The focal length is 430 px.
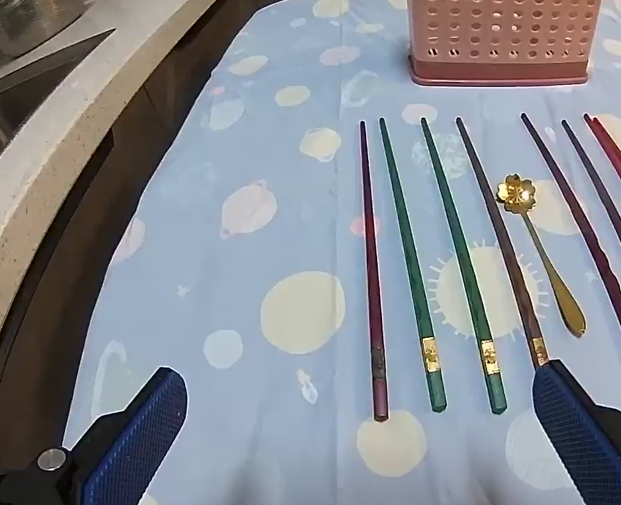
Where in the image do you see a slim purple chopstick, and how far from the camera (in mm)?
(371,271), 252 mm

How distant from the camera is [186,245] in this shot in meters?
0.298

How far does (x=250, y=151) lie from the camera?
13.66 inches

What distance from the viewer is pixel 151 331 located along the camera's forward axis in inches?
10.24

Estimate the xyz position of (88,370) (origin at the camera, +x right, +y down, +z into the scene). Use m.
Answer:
(-0.151, 0.079, 0.251)

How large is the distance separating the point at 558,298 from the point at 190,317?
0.223 m

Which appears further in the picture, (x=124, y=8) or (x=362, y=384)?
(x=124, y=8)

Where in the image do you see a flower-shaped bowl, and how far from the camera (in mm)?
(539, 250), 237 mm

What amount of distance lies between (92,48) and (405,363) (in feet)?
1.917

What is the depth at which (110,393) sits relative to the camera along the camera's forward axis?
0.777 ft

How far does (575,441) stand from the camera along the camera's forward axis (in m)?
0.079

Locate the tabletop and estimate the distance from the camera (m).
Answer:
(287, 485), 0.187 m

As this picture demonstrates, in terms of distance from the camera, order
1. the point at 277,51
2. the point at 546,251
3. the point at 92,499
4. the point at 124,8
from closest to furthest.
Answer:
the point at 92,499 → the point at 546,251 → the point at 277,51 → the point at 124,8

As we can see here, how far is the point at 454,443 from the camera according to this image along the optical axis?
7.20 inches

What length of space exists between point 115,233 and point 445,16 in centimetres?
38.5

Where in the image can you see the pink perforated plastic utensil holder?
(501,8)

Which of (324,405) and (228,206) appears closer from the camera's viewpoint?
(324,405)

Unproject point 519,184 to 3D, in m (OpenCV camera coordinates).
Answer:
(0.139, -0.045, 0.258)

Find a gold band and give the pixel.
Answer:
[539,352]

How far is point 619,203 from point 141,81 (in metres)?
0.502

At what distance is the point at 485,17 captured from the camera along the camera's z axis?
300 millimetres

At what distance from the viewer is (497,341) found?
0.687ft
